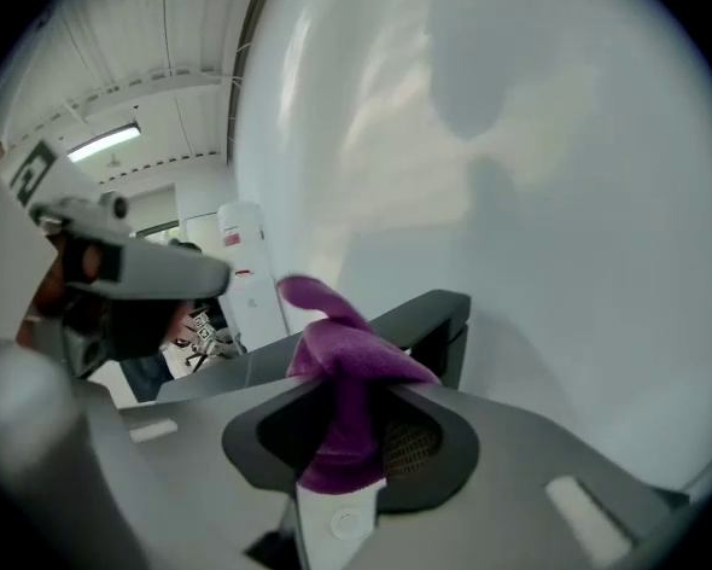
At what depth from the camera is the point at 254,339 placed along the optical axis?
1.136 meters

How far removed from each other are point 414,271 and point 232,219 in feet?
3.995

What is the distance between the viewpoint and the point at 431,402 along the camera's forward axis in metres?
0.066

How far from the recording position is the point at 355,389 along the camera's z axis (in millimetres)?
100

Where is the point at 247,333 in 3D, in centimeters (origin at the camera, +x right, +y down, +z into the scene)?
(-72.9, 32.8, 110.9)

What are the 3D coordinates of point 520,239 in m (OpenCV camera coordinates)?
(0.149, -0.042, 0.129)

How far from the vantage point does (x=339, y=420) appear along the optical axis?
10.1cm

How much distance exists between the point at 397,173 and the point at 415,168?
0.029 meters

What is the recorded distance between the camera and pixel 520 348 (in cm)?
14.5

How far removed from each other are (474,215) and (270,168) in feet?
2.774

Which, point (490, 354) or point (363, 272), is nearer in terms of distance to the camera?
point (490, 354)

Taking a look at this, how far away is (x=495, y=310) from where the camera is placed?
16.3 cm

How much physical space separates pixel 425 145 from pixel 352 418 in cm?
26.9

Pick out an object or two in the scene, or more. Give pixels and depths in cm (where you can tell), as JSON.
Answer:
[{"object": "faucet", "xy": [439, 323]}, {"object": "cloth", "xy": [344, 385], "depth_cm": 10.0}]

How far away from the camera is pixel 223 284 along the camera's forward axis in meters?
0.111

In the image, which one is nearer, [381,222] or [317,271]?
[381,222]

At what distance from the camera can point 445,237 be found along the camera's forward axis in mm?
191

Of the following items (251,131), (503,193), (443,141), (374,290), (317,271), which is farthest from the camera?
(251,131)
